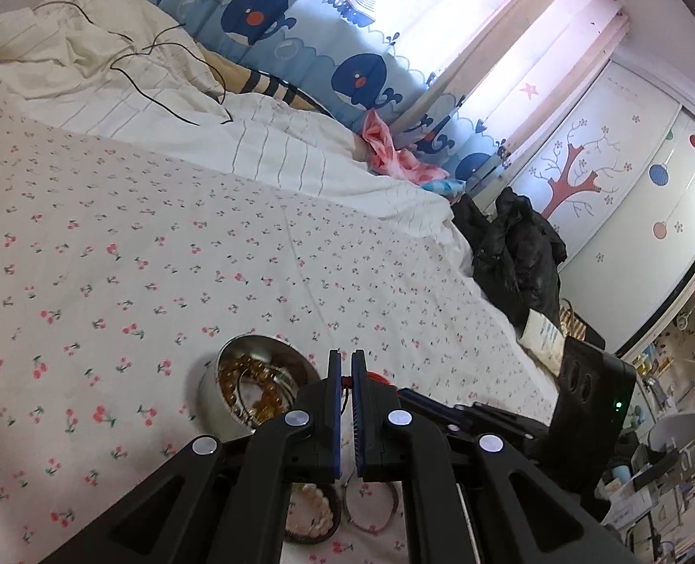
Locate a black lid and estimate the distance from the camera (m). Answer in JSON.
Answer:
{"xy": [314, 521], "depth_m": 0.187}

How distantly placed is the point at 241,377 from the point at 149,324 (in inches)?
3.73

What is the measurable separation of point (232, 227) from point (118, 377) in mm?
262

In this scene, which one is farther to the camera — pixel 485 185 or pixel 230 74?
pixel 485 185

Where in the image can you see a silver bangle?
(371, 506)

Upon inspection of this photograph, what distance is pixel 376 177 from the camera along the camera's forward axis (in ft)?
2.73

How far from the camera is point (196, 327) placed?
9.84 inches

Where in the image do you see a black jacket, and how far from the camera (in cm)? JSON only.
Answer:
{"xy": [516, 259], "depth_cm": 90.8}

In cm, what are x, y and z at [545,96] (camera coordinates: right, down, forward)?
(103.9, -96.9, 106.6)

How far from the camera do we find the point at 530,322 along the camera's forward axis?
807mm

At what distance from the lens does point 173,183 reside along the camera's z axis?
1.156ft

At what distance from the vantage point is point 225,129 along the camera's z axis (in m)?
0.52

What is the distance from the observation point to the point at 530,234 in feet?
3.12

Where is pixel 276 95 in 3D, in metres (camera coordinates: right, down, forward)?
(-0.234, -0.627, 0.833)

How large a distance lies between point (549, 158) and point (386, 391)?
2035 mm

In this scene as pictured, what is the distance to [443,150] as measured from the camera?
125.7 cm

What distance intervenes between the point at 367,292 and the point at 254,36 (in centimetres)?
91.0

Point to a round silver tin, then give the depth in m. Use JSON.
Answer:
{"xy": [220, 395], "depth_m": 0.175}

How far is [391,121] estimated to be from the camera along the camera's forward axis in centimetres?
109.0

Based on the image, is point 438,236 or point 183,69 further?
point 438,236

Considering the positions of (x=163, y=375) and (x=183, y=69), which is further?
(x=183, y=69)
